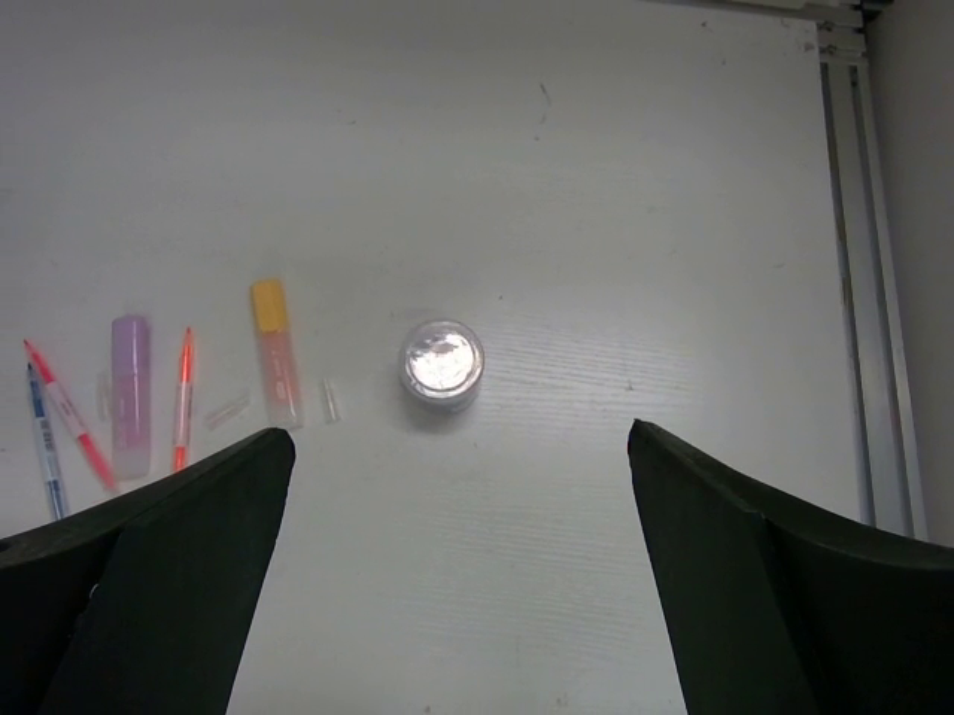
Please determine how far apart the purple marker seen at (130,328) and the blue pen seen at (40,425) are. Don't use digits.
Nine centimetres.
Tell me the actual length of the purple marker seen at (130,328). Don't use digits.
Twelve centimetres.
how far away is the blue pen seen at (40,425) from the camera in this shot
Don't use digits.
Forty-three centimetres.
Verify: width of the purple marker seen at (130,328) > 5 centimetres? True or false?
False.
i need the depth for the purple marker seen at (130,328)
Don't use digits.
Forty-four centimetres.
